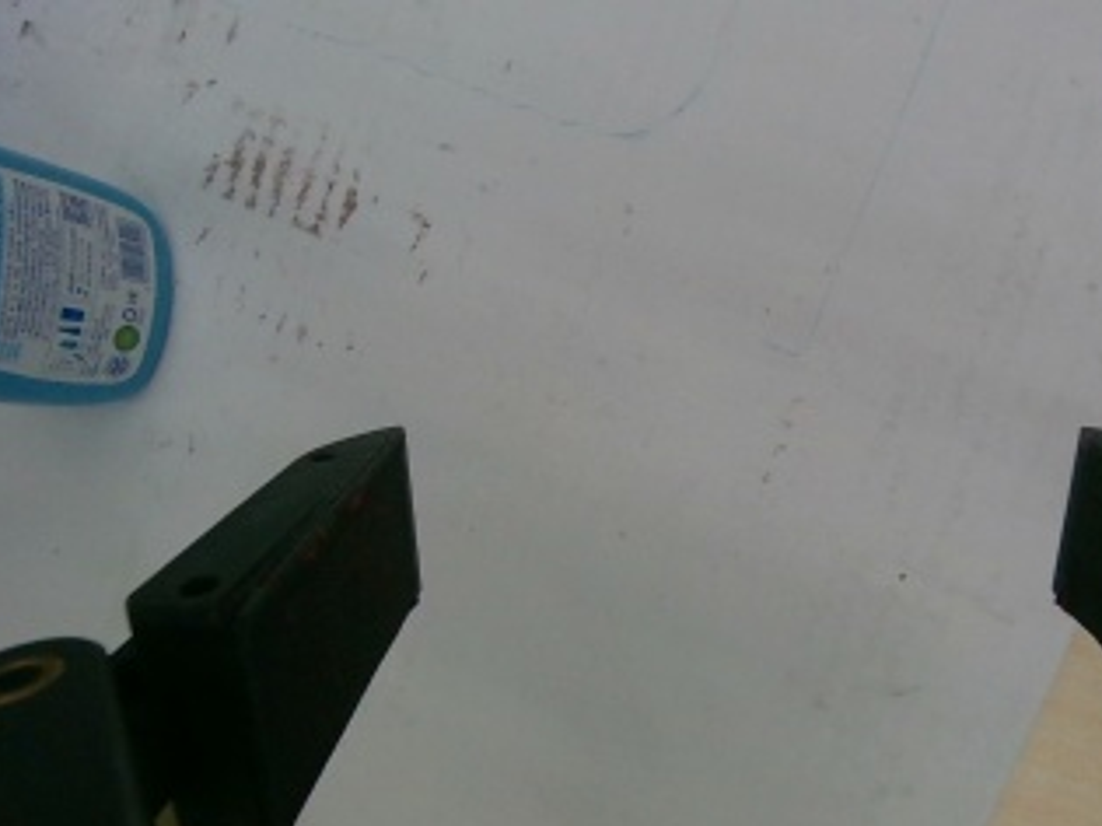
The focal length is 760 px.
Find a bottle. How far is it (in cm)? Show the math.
Position in the image: (50, 288)
Edge pixels: (48, 166), (48, 400)
Size in the image = 400 − 166 = 234 px
Real size ≈ 8.4 cm
Depth = focal length × real size / size in the image = 760 × 8.4 / 234 = 27.3 cm
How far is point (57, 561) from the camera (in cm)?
32.7
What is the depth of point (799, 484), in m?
0.274
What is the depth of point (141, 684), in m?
0.062
